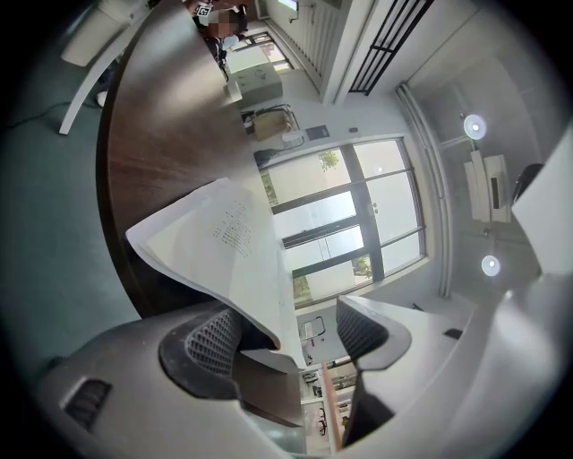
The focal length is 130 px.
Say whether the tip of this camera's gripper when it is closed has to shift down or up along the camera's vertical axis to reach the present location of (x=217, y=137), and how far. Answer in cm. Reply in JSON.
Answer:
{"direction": "up", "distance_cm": 25.3}

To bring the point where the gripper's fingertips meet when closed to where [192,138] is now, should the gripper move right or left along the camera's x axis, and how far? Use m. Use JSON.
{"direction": "left", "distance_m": 0.143}

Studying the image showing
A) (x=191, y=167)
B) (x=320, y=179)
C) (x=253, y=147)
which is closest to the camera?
(x=191, y=167)

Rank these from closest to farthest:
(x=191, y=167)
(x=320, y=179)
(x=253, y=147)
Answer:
(x=191, y=167) < (x=253, y=147) < (x=320, y=179)

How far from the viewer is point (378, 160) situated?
288.8 cm

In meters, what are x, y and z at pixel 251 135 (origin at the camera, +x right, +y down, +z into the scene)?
(-0.804, -2.013, 2.469)

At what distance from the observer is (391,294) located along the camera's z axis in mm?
2934

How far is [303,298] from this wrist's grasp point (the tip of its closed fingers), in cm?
360.9

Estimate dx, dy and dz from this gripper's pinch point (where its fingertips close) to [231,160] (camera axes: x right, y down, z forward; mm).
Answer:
(-151, -230, 190)

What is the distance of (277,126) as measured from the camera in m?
2.320

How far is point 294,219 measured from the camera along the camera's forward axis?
9.974 feet

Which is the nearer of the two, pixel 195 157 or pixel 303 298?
pixel 195 157

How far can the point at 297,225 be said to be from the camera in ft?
10.034

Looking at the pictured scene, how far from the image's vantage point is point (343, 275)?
3.193m

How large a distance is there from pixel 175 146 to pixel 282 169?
122.51 inches

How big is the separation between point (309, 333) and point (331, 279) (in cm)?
136.6

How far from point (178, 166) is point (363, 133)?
371.0cm

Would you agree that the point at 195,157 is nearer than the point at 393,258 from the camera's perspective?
Yes

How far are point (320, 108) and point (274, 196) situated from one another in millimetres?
2366

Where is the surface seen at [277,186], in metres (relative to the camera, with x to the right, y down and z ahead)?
(-0.254, -1.022, 2.981)

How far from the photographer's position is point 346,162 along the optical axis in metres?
2.886

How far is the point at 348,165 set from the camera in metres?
2.897

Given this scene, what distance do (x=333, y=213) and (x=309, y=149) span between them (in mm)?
1523

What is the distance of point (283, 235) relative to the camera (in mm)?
3080

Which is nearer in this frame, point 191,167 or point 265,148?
point 191,167

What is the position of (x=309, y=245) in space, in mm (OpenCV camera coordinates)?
(466, 328, 3119)

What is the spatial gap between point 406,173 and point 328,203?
2536 millimetres
